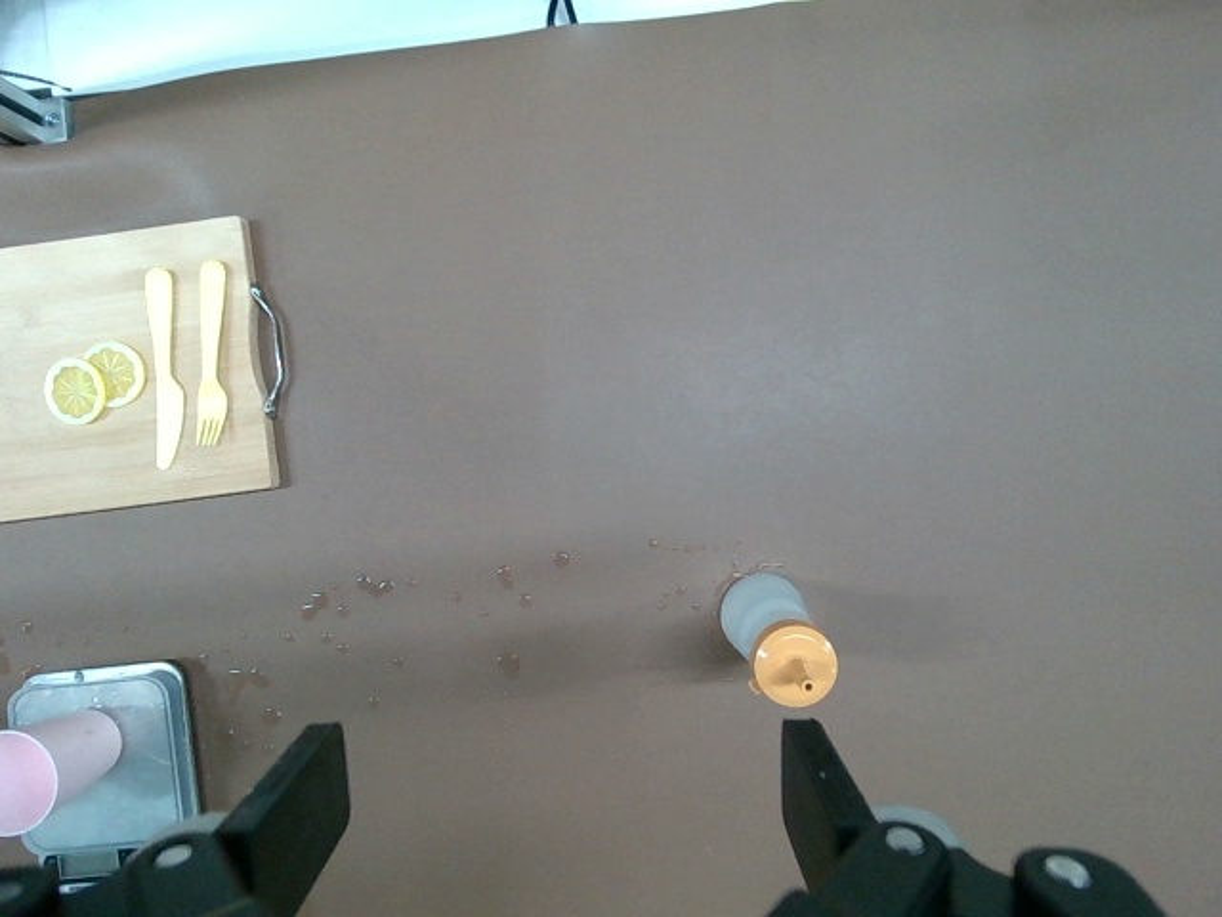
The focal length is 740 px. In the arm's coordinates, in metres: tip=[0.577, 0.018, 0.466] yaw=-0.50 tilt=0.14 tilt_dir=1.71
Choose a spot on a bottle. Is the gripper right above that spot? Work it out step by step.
Bottle: at (774, 640)
Where the gripper would land: (645, 529)
Offset right in the picture ~ 0.087 m
Offset up in the picture ~ -0.055 m
Picture right, in the arm's axes = (cos(yaw), sin(yaw)) = (cos(-0.50), sin(-0.50)) = (0.878, -0.479)
Picture up, in the arm's axes = (-sin(yaw), cos(yaw)) = (0.479, 0.878)
Move = offset right * picture right + offset up * picture up = 0.087 * (0.878, -0.479) + (-0.055) * (0.479, 0.878) = (0.050, -0.090) m
Goal = tip + move = (0.577, 0.018) + (0.050, -0.090) = (0.627, -0.072) m
Length of the move = sqrt(0.050**2 + (-0.090)**2) = 0.103 m
Lined up (within 0.02 m)? 0.103 >= 0.02, so no
